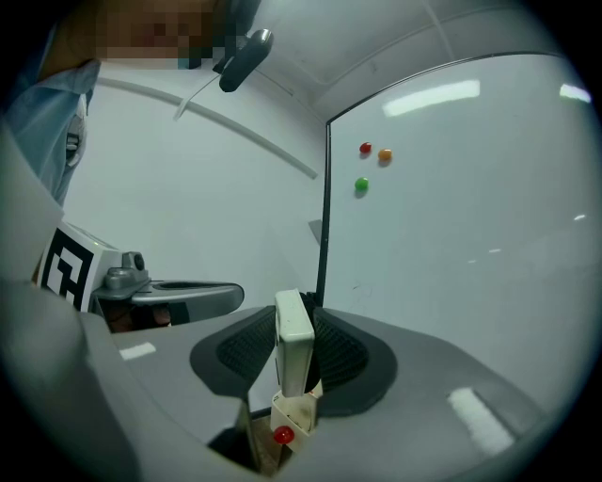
Measured from the camera, the spot at (x=232, y=212) is 80.9 centimeters away.
Measured from the camera, the spot at (x=340, y=158) is 33.7 centimeters away.
Measured from the camera, the spot at (x=248, y=206) is 88.0 centimeters away.
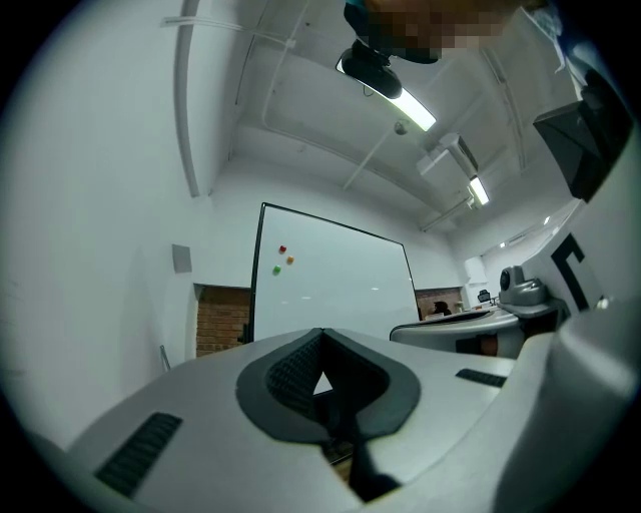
Measured from the camera, the spot at (x=249, y=214) is 142.1 centimeters away.
Measured from the camera, the spot at (x=416, y=242) is 279.1 centimeters away.
Measured from the camera, the spot at (x=291, y=272) is 65.5 centimeters away.
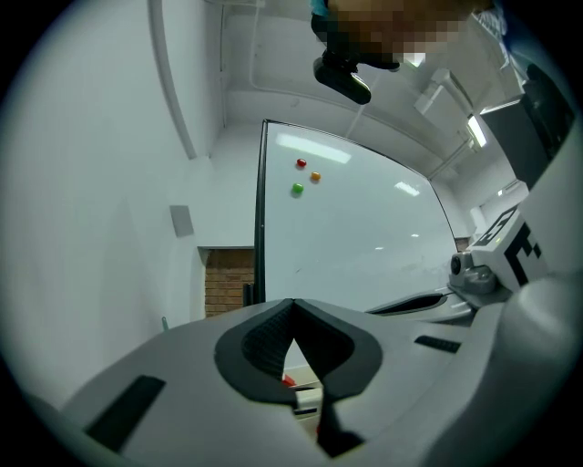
Measured from the camera, the spot at (x=252, y=166) is 123.1 centimeters away.
Measured from the camera, the spot at (x=418, y=229) is 43.8 centimeters away.
Measured from the camera, the spot at (x=331, y=210) is 34.2 centimeters away.
